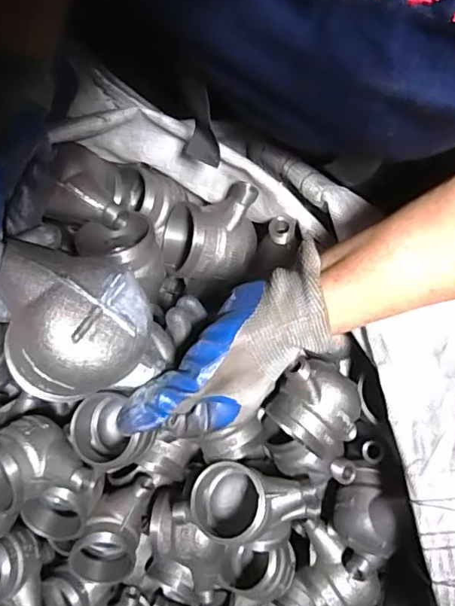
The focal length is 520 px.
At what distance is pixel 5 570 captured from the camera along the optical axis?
0.65m

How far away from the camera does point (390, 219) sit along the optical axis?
12.74 inches

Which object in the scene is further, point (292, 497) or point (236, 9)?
point (292, 497)

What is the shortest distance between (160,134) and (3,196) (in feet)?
0.89

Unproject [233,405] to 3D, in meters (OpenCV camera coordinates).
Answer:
(0.004, 0.060, 0.332)

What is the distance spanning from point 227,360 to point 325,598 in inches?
18.20

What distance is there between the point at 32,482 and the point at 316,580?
353 millimetres

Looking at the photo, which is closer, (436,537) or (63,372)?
(63,372)

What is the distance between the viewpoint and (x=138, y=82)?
0.60 m

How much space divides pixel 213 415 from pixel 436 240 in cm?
17.4

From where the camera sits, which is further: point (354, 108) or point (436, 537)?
point (436, 537)

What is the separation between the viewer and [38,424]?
22.75 inches

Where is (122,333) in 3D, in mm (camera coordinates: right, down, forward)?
(-62, 15, 309)

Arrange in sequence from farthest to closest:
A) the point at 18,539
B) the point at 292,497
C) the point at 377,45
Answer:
the point at 18,539
the point at 292,497
the point at 377,45

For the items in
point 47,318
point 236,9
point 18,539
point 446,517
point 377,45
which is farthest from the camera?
point 18,539

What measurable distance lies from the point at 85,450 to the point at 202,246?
0.868ft

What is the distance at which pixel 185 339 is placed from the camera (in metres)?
0.36

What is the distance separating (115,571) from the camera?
66.7 centimetres

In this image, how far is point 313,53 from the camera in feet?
0.75

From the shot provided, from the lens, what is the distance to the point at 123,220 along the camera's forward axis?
0.51m

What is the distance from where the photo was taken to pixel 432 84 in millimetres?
208

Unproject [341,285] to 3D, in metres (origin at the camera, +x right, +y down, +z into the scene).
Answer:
(0.069, -0.013, 0.314)
